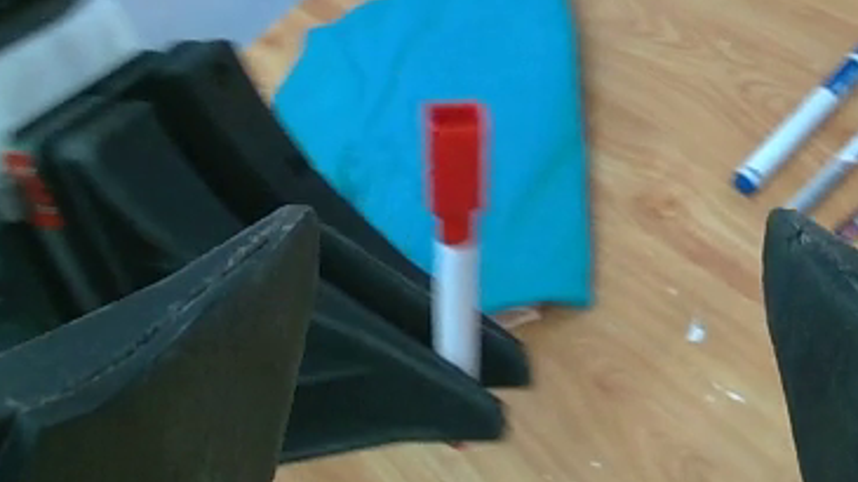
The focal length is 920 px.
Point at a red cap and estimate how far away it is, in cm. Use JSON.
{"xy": [454, 123], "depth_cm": 19.4}
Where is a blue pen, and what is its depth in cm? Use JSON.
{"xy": [816, 106], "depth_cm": 54.0}
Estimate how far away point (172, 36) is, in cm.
80.1
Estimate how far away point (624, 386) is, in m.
0.48
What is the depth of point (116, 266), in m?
0.21
